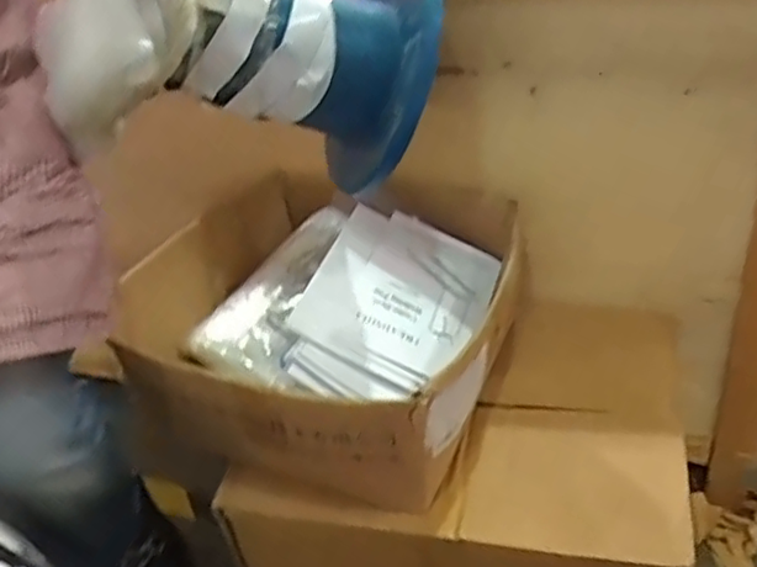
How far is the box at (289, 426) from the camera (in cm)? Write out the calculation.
Endpoints: (123, 276), (481, 391)
True span ≈ 41.3 cm
Span in the image = √((481 - 123)² + (391 - 276)²) = 376 px
Focal length ≈ 780 px
Depth = focal length · true span / span in the image = 780 · 41.3 / 376 = 85.7 cm
